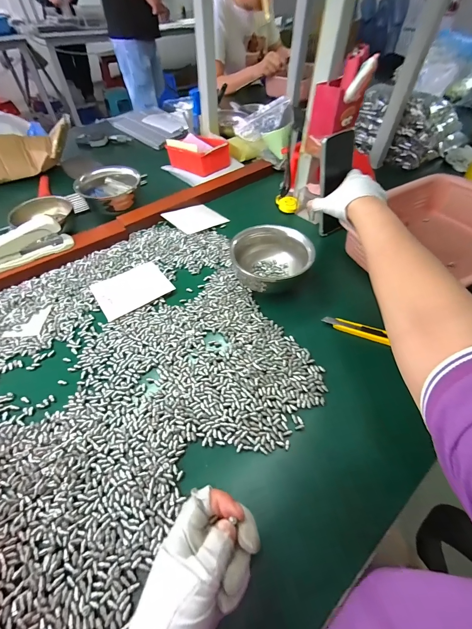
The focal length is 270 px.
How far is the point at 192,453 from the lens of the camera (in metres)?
0.300

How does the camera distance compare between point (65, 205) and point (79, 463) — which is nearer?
point (79, 463)

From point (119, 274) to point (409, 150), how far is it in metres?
0.741

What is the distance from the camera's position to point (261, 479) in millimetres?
288

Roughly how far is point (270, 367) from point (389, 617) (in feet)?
0.752

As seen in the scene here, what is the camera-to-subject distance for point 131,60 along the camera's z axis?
1795 millimetres

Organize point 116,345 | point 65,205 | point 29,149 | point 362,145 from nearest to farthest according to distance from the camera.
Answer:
point 116,345 < point 65,205 < point 29,149 < point 362,145

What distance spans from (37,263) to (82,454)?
33.8 cm

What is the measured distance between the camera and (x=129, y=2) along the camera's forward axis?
158.2 cm

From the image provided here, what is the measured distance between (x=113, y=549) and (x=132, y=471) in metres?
0.062

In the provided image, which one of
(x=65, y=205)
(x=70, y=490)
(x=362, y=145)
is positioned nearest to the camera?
(x=70, y=490)

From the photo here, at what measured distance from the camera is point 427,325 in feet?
0.858

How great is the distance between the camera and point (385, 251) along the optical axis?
0.310 metres

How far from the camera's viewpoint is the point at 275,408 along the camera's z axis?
32.9cm

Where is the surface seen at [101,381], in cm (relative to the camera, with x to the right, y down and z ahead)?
(-17.2, 8.6, 35.1)

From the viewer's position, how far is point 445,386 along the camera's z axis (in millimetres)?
215

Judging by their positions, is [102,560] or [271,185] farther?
[271,185]

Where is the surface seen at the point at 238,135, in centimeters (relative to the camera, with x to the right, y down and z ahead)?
(0.7, -43.9, 67.0)

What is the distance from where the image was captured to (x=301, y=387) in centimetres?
34.4

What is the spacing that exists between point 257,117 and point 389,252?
528 millimetres

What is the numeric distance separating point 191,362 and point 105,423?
122 mm

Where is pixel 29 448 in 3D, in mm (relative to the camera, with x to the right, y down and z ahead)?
(-227, 147, 300)

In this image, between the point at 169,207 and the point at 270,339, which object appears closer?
the point at 270,339
